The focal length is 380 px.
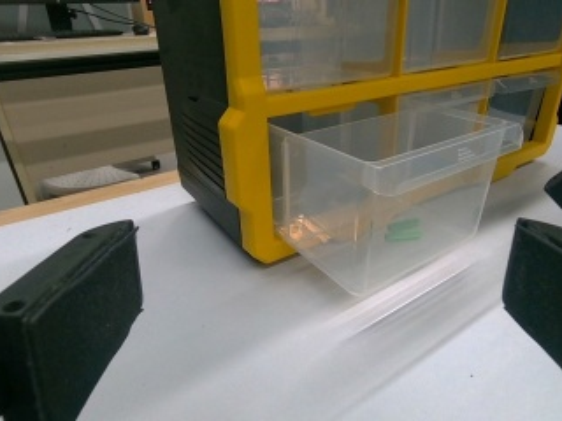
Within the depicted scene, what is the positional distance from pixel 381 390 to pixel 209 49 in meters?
0.216

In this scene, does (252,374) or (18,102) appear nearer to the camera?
(252,374)

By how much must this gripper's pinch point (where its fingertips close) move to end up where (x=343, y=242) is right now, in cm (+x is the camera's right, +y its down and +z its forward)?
(2.5, 1.0, 9.4)

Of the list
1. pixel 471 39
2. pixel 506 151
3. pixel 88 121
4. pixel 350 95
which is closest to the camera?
pixel 506 151

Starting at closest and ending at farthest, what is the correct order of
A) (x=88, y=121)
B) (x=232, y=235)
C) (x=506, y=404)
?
(x=506, y=404) → (x=232, y=235) → (x=88, y=121)

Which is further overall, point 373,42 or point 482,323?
point 373,42

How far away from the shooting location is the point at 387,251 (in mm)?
206

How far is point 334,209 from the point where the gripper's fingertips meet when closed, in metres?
0.093

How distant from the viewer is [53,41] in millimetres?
1065

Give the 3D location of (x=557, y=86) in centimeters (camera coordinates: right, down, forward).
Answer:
(29.8, -13.4, 40.9)

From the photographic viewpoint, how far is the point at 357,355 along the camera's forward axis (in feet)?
0.677

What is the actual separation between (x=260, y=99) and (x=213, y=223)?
6.06 inches

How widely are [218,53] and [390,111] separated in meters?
0.136

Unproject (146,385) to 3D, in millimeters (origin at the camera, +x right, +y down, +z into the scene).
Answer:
(-69, 90, 194)

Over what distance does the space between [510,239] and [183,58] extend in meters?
0.287

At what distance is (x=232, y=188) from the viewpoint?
239 mm

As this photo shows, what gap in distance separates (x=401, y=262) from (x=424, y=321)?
0.132 ft

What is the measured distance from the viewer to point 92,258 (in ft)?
0.250

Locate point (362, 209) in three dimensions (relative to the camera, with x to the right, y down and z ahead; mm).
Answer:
(40, 0, 188)

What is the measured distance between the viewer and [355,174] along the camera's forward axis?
7.11 inches

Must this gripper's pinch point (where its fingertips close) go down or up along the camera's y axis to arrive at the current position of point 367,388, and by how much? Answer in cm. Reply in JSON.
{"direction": "down", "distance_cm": 8.1}

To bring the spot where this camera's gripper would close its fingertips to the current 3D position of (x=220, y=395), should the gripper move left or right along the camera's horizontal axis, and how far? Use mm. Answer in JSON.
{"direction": "left", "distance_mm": 39}

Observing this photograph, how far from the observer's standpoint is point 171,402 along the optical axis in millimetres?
185

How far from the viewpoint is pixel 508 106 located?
397mm

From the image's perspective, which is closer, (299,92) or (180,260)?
(299,92)

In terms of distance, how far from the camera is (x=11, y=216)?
52.2cm

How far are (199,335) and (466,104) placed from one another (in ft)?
0.963
